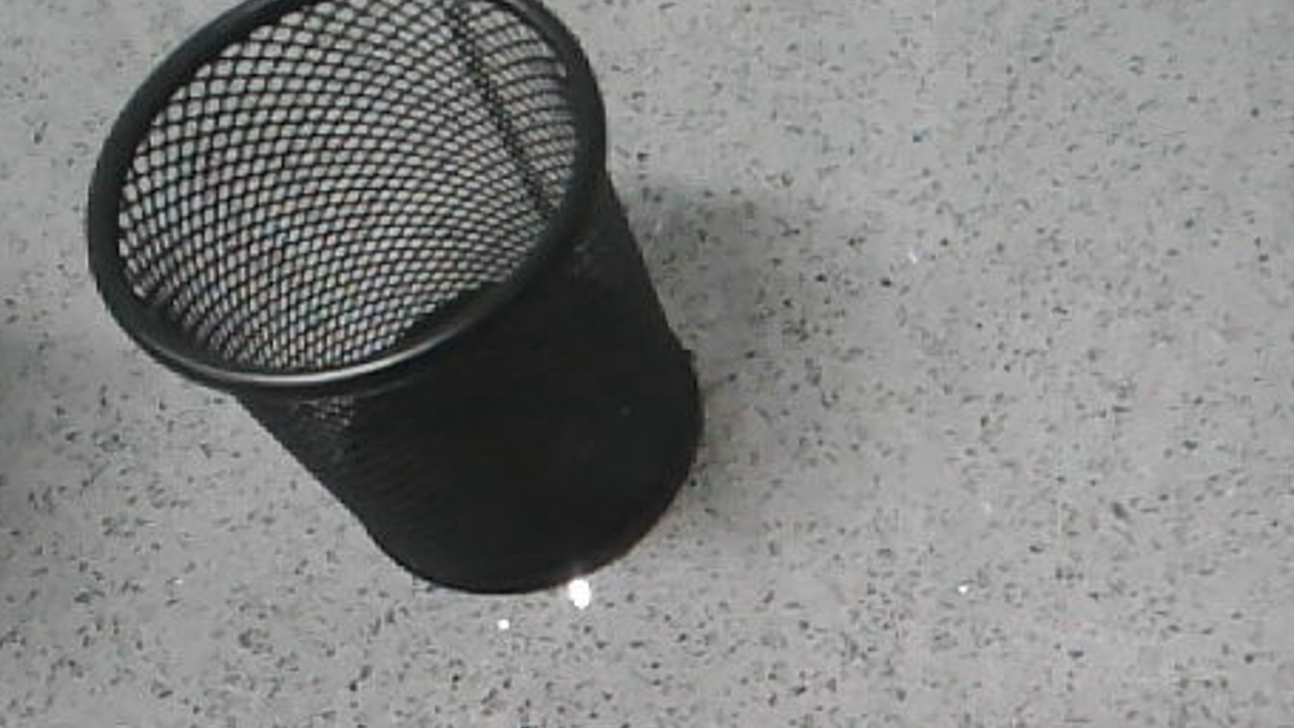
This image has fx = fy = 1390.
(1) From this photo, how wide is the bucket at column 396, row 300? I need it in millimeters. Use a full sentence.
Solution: To grasp the bucket at column 396, row 300, the gripper must open about 83 millimeters.
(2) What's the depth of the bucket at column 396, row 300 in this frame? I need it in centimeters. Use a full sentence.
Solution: From the lens, the bucket at column 396, row 300 is about 32.2 centimeters away.
